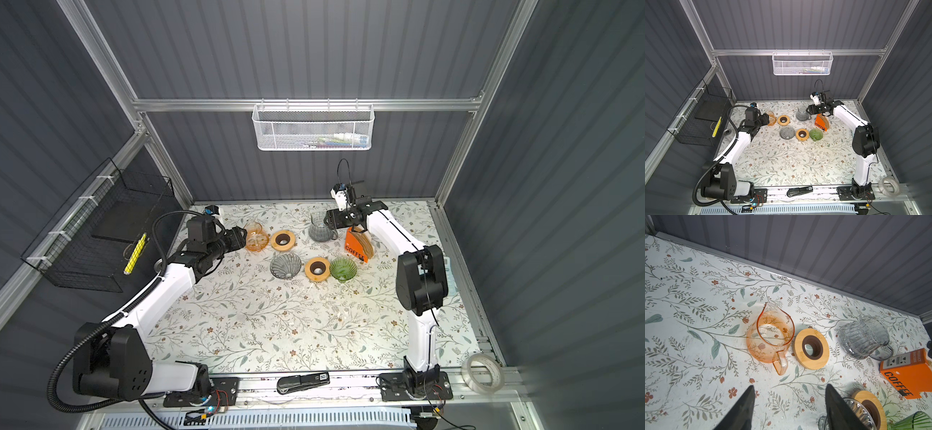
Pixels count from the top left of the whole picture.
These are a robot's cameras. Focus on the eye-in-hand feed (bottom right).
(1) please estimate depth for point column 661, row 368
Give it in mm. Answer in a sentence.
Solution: Point column 661, row 368 sits 219 millimeters from the camera.
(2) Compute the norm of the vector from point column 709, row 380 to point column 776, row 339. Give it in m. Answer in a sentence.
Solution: As the crow flies, point column 709, row 380 to point column 776, row 339 is 0.157 meters.
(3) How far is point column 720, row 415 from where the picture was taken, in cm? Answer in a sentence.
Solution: Relative to the camera, point column 720, row 415 sits at a depth of 21.8 centimeters.
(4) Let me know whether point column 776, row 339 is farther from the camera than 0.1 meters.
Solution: yep
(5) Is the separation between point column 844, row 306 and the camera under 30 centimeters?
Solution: nope
